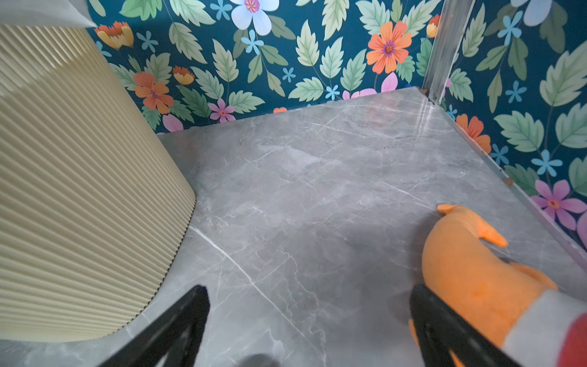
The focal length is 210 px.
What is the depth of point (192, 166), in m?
0.380
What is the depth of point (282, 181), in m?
0.324
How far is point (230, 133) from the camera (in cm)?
42.8
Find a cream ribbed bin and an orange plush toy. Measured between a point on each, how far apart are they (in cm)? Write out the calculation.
Cream ribbed bin: at (79, 190), depth ≈ 16.0 cm
Orange plush toy: at (469, 273), depth ≈ 15.2 cm
Offset in the image plane ≈ 30.4 cm
Depth offset = 16.0 − 15.2 = 0.8 cm
Distance = √(offset in the image plane² + depth offset²) = √(30.4² + 0.8²) = 30.4 cm
